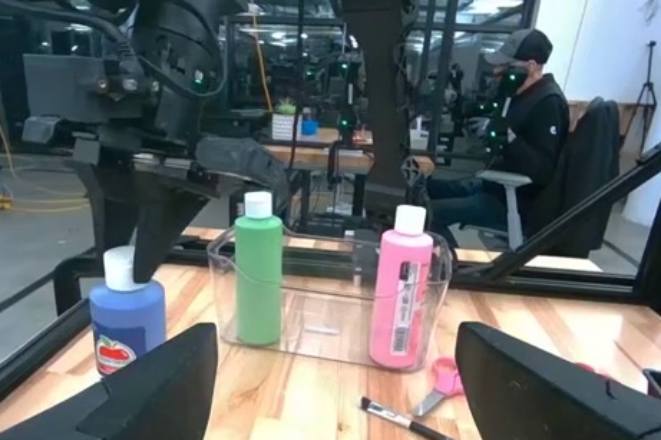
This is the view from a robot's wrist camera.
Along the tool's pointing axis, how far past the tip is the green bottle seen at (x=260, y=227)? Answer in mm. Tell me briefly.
349 mm along the approach axis.
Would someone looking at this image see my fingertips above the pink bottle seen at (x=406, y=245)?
No.
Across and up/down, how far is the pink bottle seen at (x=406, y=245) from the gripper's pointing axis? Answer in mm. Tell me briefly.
The gripper should go 85 mm right and 78 mm down.
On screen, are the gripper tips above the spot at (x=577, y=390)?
Yes.
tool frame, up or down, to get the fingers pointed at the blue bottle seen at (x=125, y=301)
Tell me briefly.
Move down.
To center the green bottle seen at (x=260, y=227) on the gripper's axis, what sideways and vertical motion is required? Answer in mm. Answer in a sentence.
It's 54 mm left and 69 mm down in the gripper's frame.
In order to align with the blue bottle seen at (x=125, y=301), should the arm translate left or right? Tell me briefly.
My answer: left.
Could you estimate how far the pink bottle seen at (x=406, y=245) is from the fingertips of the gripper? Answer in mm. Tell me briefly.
The gap is 338 mm.
